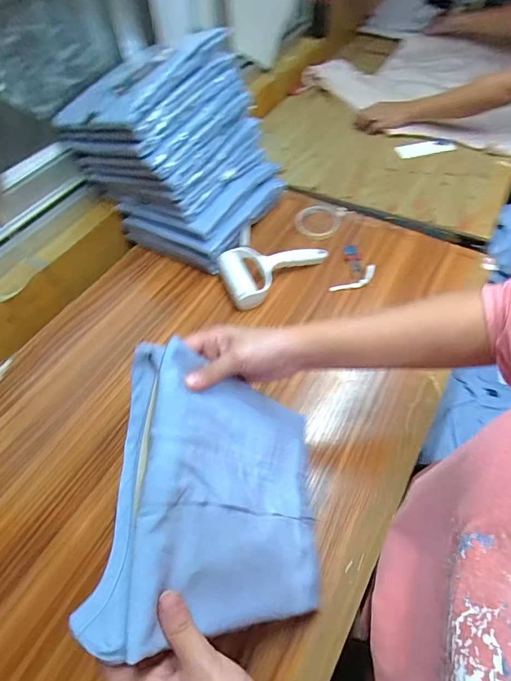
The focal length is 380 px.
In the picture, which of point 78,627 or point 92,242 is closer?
point 78,627

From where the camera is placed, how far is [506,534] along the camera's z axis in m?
0.209

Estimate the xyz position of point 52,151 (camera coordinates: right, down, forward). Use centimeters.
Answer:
(-34.8, -32.5, 65.0)

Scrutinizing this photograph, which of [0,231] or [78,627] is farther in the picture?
[0,231]

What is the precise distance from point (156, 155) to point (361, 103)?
33.81 inches

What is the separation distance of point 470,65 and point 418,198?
686 mm

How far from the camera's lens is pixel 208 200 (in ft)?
2.167

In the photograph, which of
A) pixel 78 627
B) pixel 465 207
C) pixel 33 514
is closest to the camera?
pixel 78 627

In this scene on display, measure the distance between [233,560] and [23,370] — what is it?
469 millimetres

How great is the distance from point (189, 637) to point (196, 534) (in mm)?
60

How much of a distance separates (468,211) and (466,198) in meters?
0.037

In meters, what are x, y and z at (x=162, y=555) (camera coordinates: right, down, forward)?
(-0.063, 0.145, 0.255)

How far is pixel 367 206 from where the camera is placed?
0.779 metres

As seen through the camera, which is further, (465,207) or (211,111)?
(465,207)

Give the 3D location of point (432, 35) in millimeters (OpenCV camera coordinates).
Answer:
(582, -1001, 1242)

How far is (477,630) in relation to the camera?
0.193 m

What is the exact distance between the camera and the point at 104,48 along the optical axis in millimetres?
671

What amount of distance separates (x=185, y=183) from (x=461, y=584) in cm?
61.8

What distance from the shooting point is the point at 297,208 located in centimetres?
80.8

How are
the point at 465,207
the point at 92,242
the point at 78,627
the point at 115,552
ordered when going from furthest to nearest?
1. the point at 465,207
2. the point at 92,242
3. the point at 115,552
4. the point at 78,627

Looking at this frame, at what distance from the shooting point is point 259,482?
0.368 meters

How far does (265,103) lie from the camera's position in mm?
1121

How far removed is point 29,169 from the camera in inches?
25.19
